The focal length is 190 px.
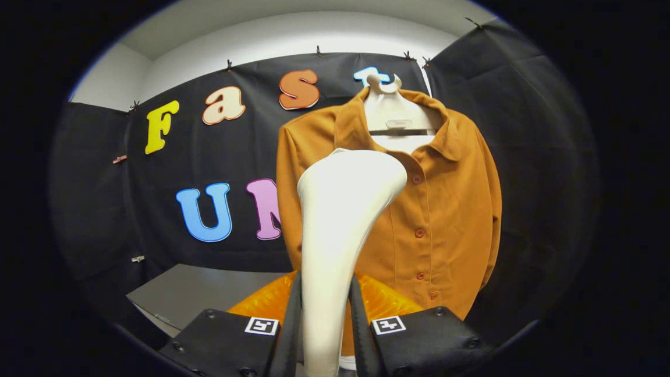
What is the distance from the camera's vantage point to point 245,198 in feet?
2.586

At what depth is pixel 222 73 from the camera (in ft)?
2.384

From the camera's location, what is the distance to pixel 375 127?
0.299 metres

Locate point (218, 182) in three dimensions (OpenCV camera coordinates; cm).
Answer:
(-53.9, -3.7, 76.8)

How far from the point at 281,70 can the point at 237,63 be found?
30.7 centimetres

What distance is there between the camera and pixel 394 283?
29.0cm

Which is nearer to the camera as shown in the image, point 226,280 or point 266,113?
point 226,280

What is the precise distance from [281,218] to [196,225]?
777 mm

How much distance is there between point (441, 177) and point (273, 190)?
68.2 cm

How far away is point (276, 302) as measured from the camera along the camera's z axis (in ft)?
0.284

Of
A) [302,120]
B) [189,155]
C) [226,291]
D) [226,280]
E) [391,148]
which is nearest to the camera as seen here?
[391,148]

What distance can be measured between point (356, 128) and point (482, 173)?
0.890 feet

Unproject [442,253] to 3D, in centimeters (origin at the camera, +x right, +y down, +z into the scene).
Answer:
(19.7, 13.5, 29.0)

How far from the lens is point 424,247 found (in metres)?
0.289

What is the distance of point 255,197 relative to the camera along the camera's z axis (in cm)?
79.3

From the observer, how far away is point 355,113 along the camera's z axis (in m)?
0.274

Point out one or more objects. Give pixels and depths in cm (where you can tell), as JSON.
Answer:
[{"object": "white hanger", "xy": [395, 111]}, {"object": "orange shirt", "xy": [445, 207], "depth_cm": 29.1}, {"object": "white garment steamer", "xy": [339, 231], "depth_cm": 12.0}]

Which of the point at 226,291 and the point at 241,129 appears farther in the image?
the point at 241,129
